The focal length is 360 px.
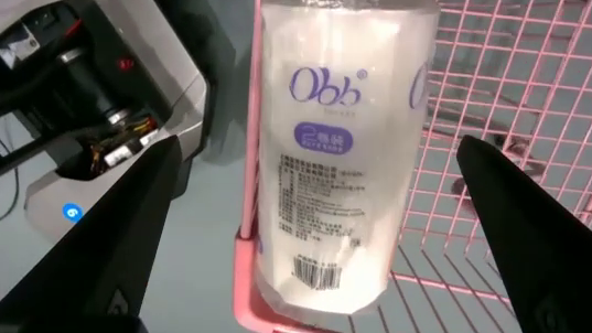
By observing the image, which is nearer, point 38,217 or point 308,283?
point 308,283

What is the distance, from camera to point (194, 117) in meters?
0.723

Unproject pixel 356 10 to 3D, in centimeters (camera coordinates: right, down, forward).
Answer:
(2.1, -5.5, 12.6)

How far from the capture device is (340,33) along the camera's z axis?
0.425ft

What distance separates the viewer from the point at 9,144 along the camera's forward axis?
0.992m

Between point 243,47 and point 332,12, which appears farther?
point 243,47

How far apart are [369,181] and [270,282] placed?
92 millimetres

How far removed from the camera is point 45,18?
26.25 inches

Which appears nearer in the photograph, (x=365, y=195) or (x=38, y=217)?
(x=365, y=195)

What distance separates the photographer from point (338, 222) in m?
0.164

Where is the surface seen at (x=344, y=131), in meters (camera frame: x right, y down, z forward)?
(0.019, -0.014, 0.145)

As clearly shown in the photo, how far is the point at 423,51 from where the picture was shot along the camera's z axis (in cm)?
14.3

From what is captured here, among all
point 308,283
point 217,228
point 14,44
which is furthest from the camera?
point 217,228

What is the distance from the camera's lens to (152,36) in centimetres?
65.3

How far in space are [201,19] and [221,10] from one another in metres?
0.048

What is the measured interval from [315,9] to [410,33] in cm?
3.6

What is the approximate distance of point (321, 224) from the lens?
0.548 ft

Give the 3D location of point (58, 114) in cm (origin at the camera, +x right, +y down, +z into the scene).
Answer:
(-48.9, -10.8, 73.0)

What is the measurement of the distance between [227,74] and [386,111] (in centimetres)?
71.4

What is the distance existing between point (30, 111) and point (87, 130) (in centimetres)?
10.9

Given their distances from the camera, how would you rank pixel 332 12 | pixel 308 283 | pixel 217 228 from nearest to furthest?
pixel 332 12, pixel 308 283, pixel 217 228

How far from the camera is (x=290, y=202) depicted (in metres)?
0.170

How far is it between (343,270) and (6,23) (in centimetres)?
78.7
